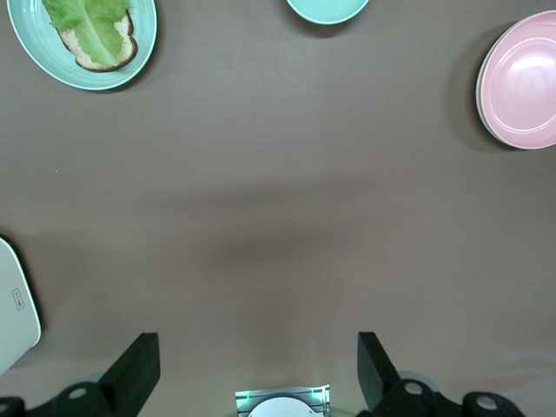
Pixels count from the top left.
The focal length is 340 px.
Find the distance between point <188, 352> and the camera. In meters, please. Digits only. Answer: 0.653
What's the depth to point <75, 162> (meters)? Digits only. Answer: 0.543
depth from camera for point <294, 319>
In meters, please. Digits only. Answer: 0.641
Distance of point <506, 102> relative to point <294, 319> (meters)? Digits only. Answer: 0.518
Need to know the nearer one: point <391, 159> or point <330, 393>. Answer: point <391, 159>
the depth at point <378, 47> (meters)? Digits only. Answer: 0.512
